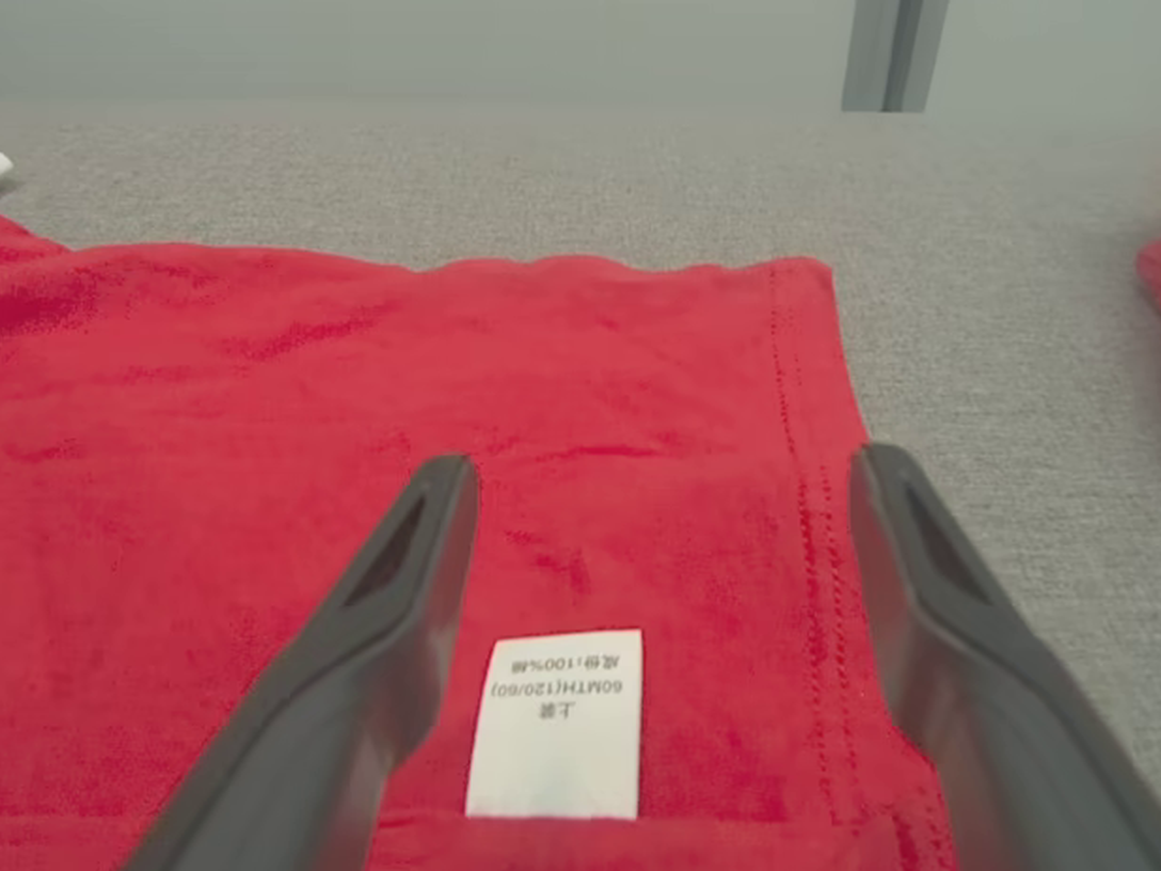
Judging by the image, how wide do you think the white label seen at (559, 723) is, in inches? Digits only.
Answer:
1.1
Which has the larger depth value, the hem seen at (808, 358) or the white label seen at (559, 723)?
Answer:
hem
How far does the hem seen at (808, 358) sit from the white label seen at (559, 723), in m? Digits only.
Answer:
0.115
